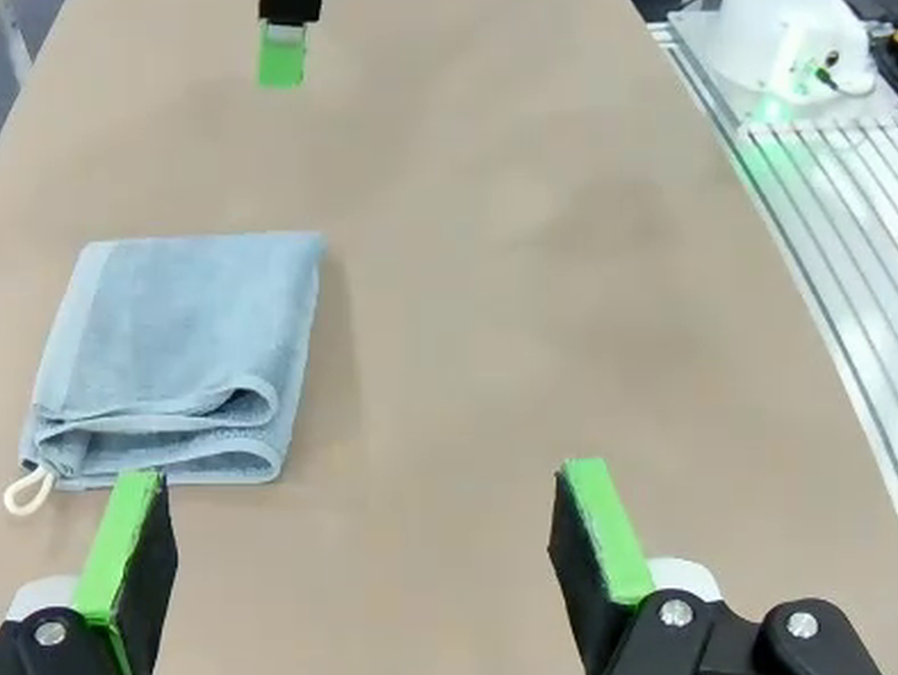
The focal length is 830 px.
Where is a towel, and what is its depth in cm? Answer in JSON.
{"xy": [174, 359], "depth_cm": 47.6}
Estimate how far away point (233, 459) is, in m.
0.443
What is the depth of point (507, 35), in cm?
72.3
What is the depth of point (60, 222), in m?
0.600
